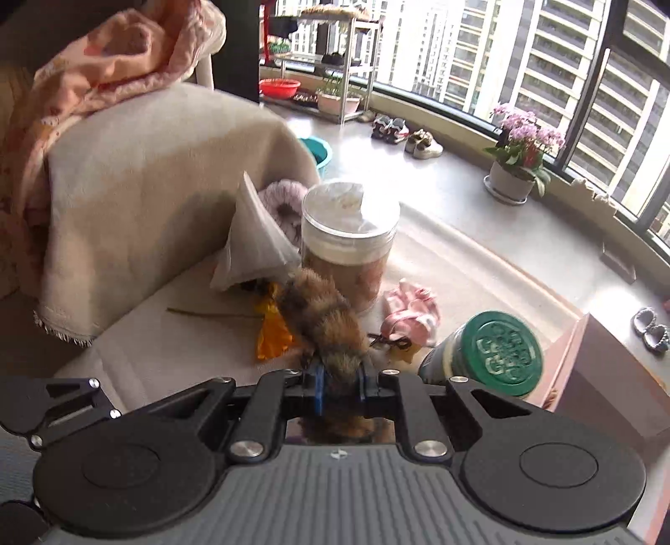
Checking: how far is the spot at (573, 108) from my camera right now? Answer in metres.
1.23 m

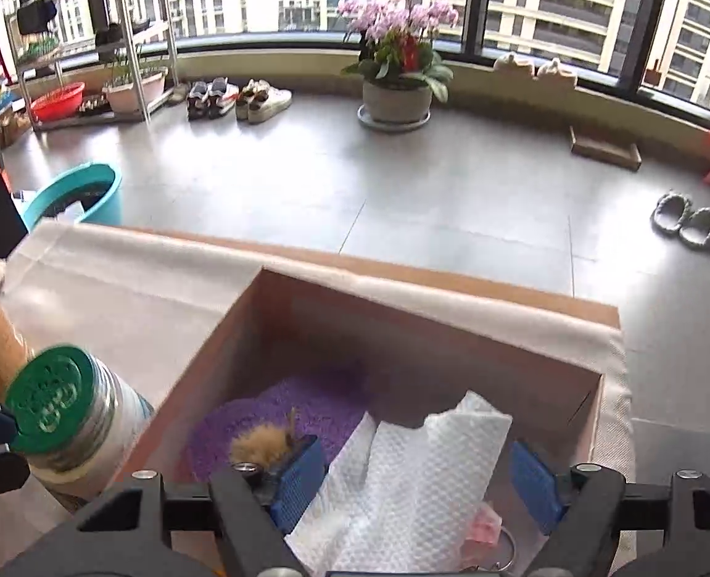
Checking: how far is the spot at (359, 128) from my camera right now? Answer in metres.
1.66 m

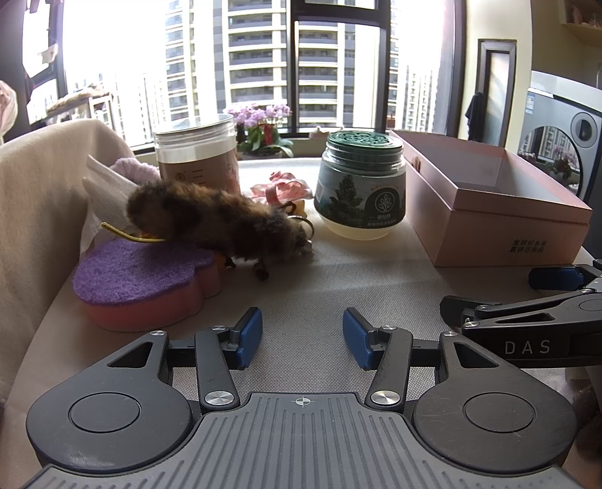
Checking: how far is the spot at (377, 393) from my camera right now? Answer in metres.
0.06 m

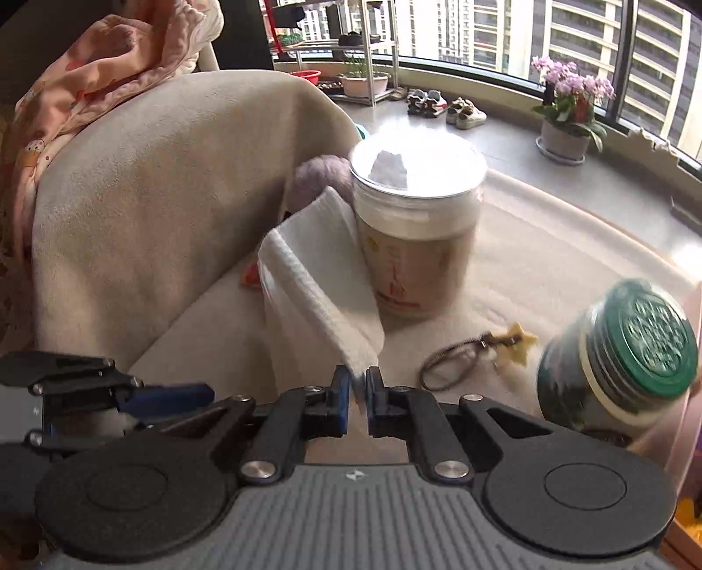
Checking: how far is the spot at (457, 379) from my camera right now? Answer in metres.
0.19 m

